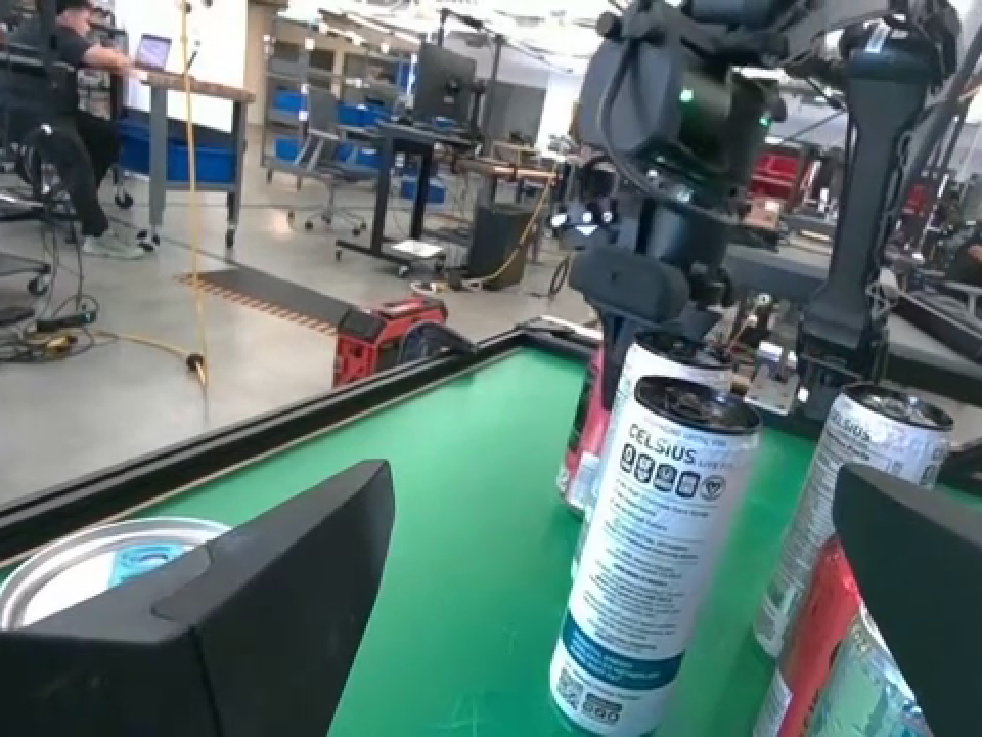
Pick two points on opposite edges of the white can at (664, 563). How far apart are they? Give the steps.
Real span ≈ 5.2 cm
Edge pixels: (586, 539), (711, 578)
Span in the image = √((711 − 586)² + (578 − 539)²) = 131 px
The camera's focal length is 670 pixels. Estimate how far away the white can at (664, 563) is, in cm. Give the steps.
Distance = focal length × real span / span in the image = 670 × 5.2 / 131 = 26.6 cm
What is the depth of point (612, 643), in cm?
27.1
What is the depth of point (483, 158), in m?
3.88
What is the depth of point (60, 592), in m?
0.30
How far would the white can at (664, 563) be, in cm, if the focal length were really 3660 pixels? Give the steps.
Distance = focal length × real span / span in the image = 3660 × 5.2 / 131 = 145.3 cm
